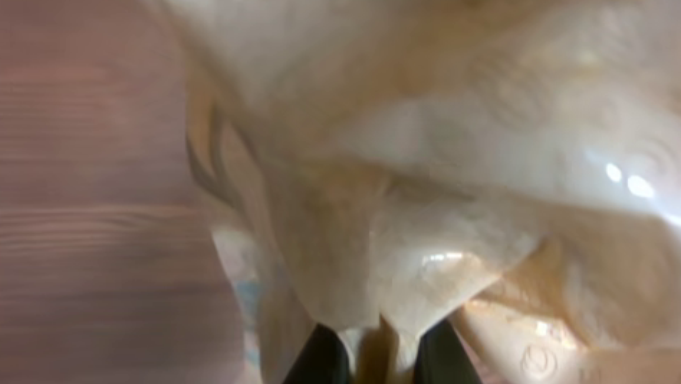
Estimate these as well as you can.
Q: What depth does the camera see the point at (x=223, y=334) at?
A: 16.8 inches.
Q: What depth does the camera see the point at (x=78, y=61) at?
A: 16.5 inches.
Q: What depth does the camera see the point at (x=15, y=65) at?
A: 16.2 inches.
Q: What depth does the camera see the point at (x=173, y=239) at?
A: 16.7 inches.
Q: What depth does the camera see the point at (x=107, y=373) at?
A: 16.1 inches.
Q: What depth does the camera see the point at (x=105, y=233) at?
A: 16.3 inches.
